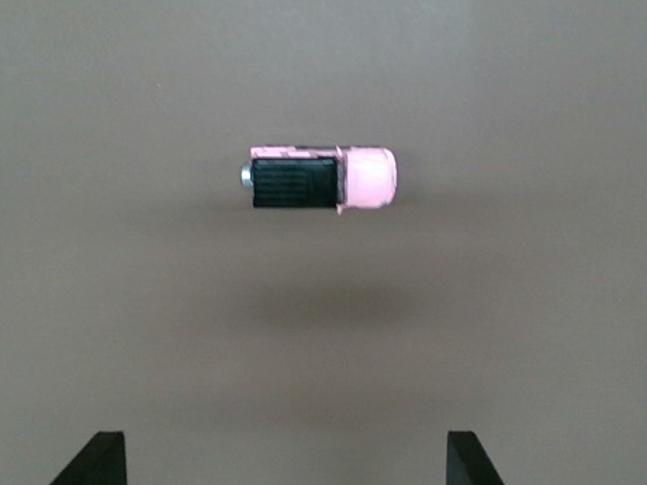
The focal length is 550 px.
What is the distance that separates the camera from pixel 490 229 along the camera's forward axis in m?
0.501

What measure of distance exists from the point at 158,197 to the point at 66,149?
9.3 cm

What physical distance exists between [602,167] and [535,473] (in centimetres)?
32.0

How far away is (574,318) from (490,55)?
0.259 metres

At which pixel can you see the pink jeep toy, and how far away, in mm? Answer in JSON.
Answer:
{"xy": [327, 177], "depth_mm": 451}

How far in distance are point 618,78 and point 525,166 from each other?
0.344ft

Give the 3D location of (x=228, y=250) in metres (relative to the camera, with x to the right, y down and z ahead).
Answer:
(-0.090, 0.008, 0.516)

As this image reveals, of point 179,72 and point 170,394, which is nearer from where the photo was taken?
point 179,72

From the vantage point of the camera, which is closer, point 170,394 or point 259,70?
point 259,70

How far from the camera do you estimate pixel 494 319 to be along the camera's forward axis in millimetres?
524

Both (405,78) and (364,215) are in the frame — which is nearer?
(405,78)

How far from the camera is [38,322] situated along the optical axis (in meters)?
0.542

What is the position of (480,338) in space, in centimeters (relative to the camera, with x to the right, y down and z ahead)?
(15.2, 9.3, 53.0)

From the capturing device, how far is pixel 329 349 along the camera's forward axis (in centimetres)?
53.9

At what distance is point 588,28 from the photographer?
450 millimetres

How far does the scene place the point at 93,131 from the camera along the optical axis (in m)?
0.489

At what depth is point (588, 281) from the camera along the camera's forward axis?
0.511m

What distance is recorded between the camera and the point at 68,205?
1.669 feet
